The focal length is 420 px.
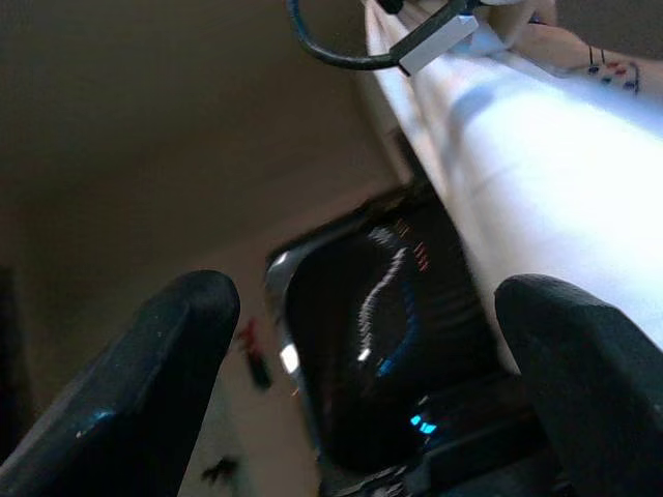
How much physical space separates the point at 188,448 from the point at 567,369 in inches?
2.73

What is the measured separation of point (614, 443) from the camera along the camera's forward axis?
62 mm

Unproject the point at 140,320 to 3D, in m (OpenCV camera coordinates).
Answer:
(-0.033, 0.012, 0.072)

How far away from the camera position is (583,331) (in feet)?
0.23

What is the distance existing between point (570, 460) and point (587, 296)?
0.096 feet

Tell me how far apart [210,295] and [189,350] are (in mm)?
15

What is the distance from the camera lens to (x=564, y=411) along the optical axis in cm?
7.5

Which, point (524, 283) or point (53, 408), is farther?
point (524, 283)

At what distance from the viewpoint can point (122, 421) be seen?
2.19 inches

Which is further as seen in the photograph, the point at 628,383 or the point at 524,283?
the point at 524,283

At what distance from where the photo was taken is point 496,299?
106mm

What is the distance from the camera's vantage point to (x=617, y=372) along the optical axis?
61 mm

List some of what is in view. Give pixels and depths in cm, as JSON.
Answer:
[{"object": "dark washing machine", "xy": [384, 343], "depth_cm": 64.8}]

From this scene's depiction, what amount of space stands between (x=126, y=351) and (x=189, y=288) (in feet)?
0.06

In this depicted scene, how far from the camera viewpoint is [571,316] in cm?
7.2

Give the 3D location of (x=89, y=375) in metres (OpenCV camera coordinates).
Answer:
(-0.036, 0.019, 0.062)

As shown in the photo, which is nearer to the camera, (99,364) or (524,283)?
(99,364)

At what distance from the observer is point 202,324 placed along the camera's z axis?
0.249ft
